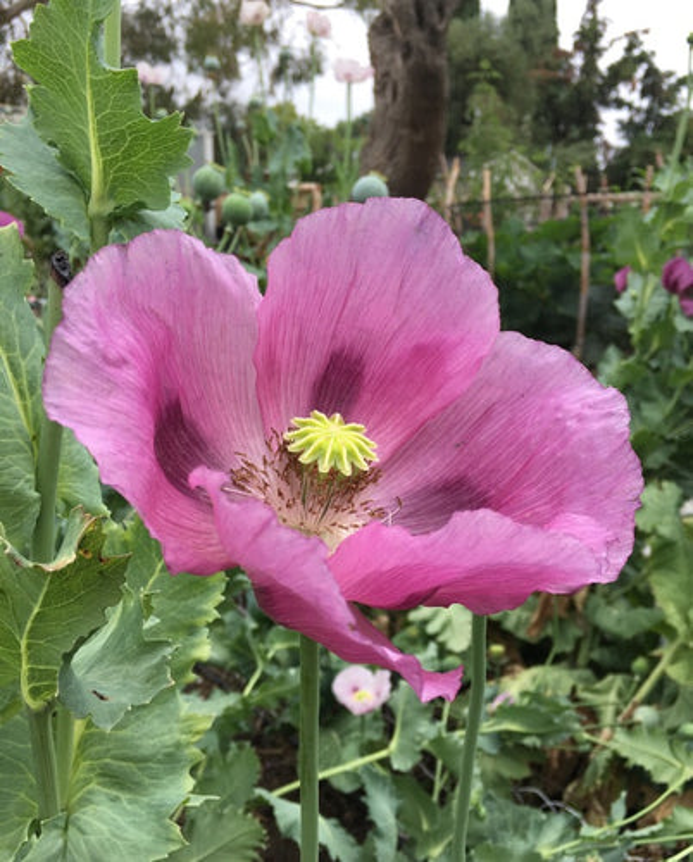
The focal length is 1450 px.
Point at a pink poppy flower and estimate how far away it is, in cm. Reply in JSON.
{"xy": [407, 400], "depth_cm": 29.6}
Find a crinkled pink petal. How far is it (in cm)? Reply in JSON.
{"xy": [159, 380], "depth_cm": 26.3}
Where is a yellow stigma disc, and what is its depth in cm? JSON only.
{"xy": [331, 443], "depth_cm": 28.5}
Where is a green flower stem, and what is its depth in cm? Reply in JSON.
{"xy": [49, 452], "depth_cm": 27.2}
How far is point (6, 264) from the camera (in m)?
0.282
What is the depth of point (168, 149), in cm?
26.8
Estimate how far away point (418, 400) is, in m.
0.292
